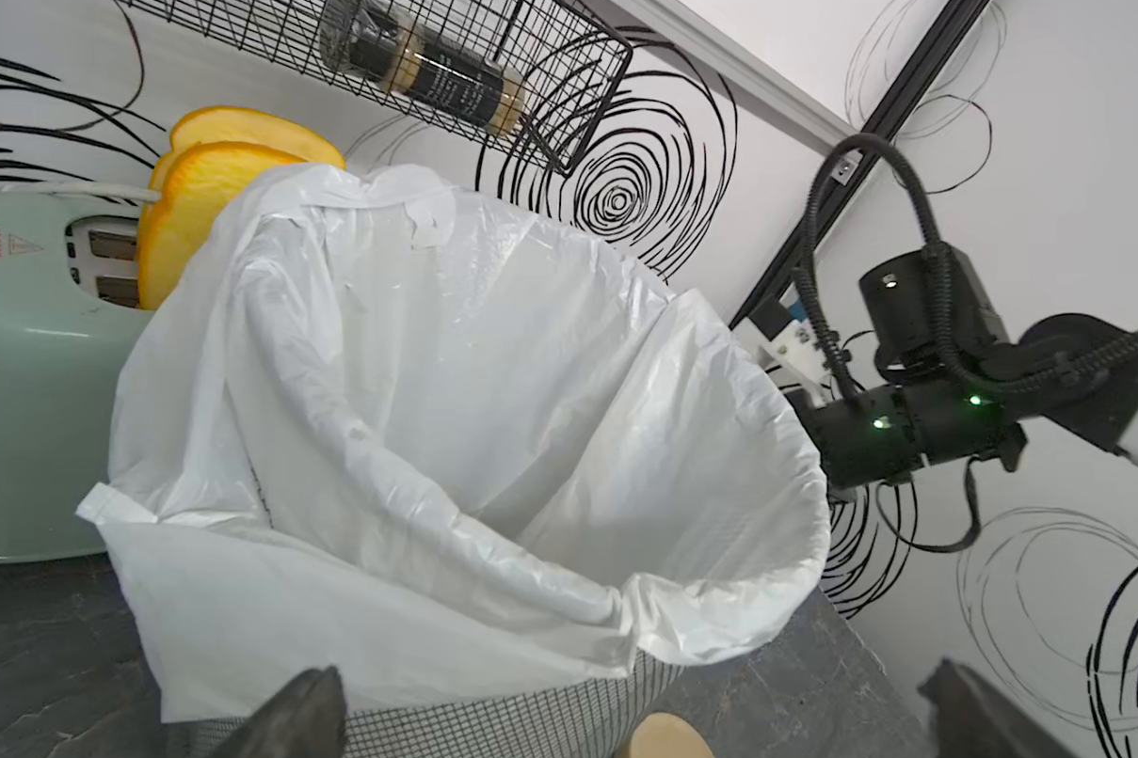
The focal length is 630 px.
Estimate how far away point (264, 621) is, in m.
0.155
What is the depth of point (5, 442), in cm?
30.5
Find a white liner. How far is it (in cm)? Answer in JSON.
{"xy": [417, 396], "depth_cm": 36.1}
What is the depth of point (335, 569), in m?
0.161
